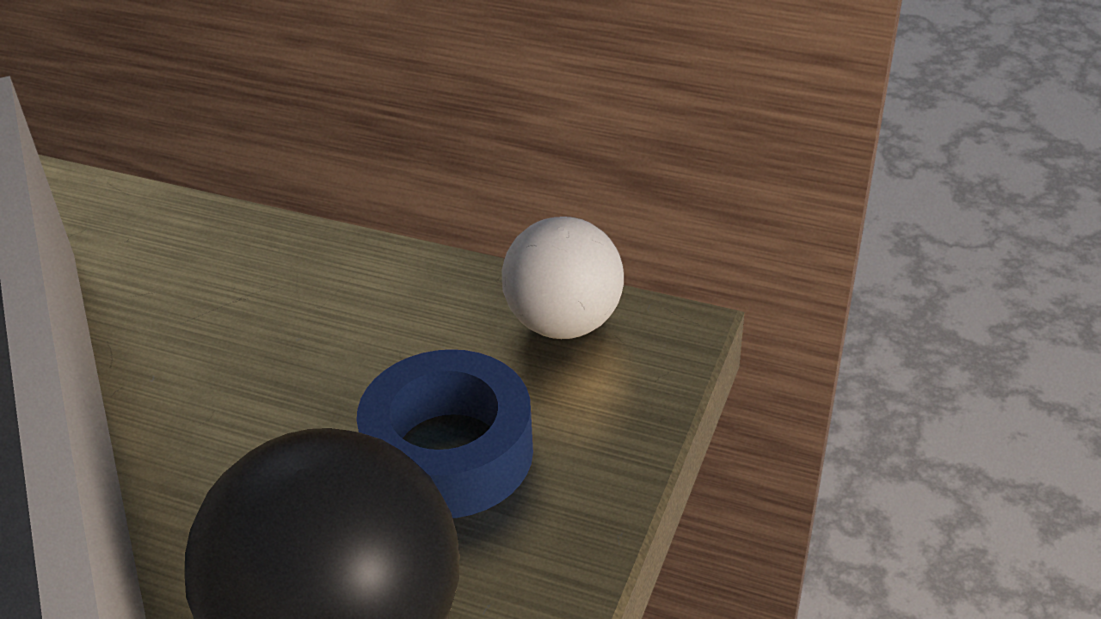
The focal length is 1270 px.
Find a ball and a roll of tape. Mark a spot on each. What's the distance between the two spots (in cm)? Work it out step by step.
Ball: pixel (562, 277), depth ≈ 39.4 cm
Roll of tape: pixel (461, 394), depth ≈ 39.0 cm
Gap in the image plane ≈ 4.8 cm
Depth gap = 39.4 − 39.0 = 0.4 cm
Distance = √(gap in the image plane² + depth gap²) = √(4.8² + 0.4²) = 4.8 cm
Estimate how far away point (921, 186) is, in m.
1.549
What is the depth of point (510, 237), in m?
0.819
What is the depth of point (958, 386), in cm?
129.2
